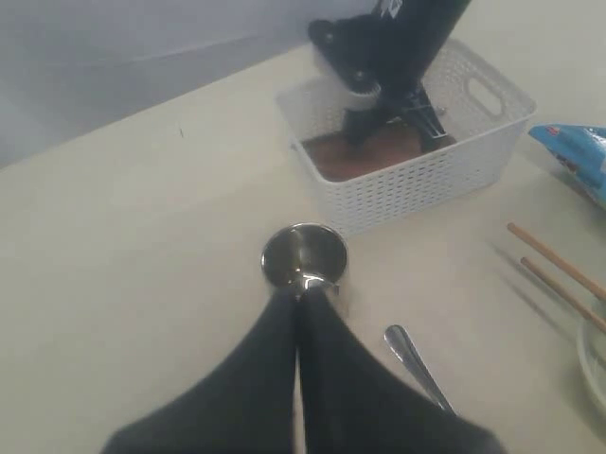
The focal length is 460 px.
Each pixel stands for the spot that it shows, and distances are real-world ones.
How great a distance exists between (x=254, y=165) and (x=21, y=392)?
0.259 meters

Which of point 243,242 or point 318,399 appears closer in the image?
point 318,399

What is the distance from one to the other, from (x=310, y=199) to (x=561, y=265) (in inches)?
8.27

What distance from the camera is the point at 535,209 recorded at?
40.5 cm

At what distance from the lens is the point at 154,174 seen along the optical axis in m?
0.457

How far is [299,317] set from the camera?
99mm

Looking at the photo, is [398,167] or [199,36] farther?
[199,36]

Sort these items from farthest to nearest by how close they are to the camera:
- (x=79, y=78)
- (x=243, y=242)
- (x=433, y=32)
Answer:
(x=79, y=78), (x=243, y=242), (x=433, y=32)

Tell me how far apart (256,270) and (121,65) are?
33.2 centimetres

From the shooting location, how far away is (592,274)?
36.8 centimetres

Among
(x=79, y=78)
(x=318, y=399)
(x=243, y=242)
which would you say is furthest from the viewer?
(x=79, y=78)

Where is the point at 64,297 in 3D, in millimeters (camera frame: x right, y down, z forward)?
(-189, 73, 377)

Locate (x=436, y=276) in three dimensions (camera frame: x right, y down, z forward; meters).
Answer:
(0.108, 0.056, 0.371)

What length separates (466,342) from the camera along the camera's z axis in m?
0.340

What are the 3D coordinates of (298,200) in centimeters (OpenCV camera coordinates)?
(-0.2, -0.6, 42.7)

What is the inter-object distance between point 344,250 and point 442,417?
0.265 meters

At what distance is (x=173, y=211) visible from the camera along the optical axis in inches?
16.76

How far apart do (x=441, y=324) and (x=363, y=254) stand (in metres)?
0.080

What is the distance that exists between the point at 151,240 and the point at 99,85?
0.259 metres

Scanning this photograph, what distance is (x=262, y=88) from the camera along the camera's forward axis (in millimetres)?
533

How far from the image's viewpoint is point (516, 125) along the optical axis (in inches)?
14.27

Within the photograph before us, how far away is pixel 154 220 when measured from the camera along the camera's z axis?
0.421 metres

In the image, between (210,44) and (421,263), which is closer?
(421,263)
